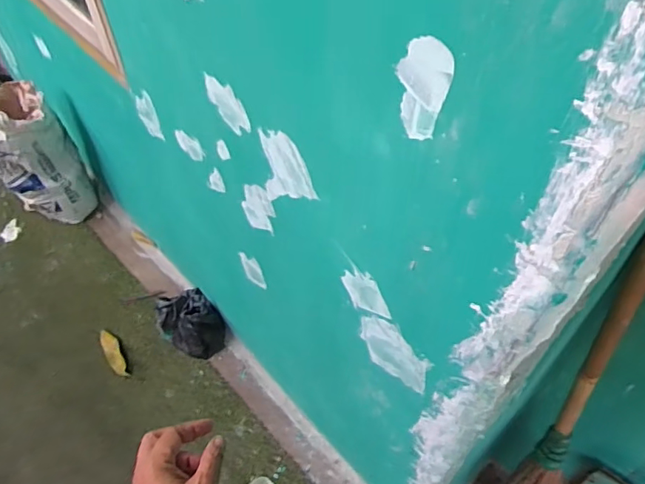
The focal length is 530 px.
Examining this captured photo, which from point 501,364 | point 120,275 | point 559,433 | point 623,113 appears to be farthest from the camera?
point 120,275

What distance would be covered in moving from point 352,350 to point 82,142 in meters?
1.44

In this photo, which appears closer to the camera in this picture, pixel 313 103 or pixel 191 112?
pixel 313 103

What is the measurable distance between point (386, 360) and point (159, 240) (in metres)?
1.20

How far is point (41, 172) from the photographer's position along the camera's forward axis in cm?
186.4

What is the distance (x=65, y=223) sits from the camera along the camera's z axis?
2097mm

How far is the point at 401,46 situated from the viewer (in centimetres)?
44.9

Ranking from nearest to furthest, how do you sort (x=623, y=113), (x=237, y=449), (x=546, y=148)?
(x=623, y=113) < (x=546, y=148) < (x=237, y=449)

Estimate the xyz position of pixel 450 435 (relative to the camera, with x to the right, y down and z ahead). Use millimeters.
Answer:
(198, 299, 811)

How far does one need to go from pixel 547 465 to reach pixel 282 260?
0.62 meters

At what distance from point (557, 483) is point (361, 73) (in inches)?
34.74

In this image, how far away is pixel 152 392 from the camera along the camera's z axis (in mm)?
1609

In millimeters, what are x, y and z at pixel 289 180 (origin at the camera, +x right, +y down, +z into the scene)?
(-47, -89, 757)

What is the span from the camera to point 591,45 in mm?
326

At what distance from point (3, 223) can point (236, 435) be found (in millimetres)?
1396

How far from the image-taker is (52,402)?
1.57 metres

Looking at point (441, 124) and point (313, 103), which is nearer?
point (441, 124)

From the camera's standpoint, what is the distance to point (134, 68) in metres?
1.04

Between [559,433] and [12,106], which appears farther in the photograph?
[12,106]

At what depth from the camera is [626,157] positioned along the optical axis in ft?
1.13

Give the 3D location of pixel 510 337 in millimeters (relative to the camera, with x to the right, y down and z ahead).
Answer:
(196, 99, 547)

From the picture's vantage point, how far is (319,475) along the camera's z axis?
1.42 meters

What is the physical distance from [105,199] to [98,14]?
117.7 centimetres
